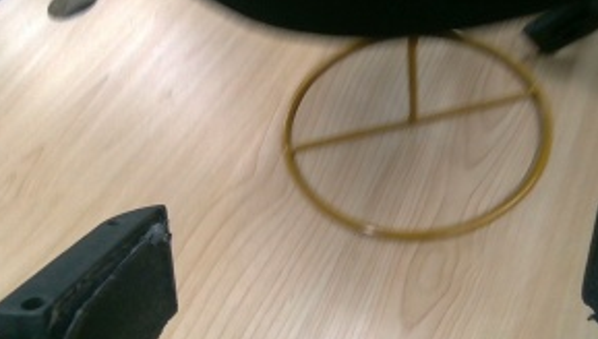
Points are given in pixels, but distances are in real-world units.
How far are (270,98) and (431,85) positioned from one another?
0.106 meters

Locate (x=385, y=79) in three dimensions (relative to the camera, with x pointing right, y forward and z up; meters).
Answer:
(0.057, 0.295, 0.059)

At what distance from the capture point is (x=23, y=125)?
1.136 feet

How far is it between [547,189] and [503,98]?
6.5cm

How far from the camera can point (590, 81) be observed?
259mm

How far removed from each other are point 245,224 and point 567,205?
0.569ft

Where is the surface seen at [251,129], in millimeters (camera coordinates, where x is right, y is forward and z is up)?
(-30, 296, 26)

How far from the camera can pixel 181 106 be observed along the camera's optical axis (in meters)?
0.322

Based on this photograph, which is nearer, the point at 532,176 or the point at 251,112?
the point at 532,176

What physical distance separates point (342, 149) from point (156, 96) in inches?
5.84

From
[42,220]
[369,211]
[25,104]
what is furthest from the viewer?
[25,104]

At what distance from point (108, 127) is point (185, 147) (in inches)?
2.61

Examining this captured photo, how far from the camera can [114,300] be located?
0.244 ft

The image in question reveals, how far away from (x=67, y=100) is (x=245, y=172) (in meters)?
0.168

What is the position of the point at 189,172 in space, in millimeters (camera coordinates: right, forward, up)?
(-68, 287, -2)

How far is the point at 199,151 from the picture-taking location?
11.62 inches

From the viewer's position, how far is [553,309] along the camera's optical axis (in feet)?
0.642

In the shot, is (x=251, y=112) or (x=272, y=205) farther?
(x=251, y=112)

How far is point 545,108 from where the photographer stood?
25.4 centimetres

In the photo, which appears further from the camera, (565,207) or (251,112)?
(251,112)

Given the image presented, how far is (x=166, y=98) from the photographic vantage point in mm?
329

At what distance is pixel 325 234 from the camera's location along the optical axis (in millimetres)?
243

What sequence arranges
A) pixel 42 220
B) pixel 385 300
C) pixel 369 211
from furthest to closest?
pixel 42 220, pixel 369 211, pixel 385 300
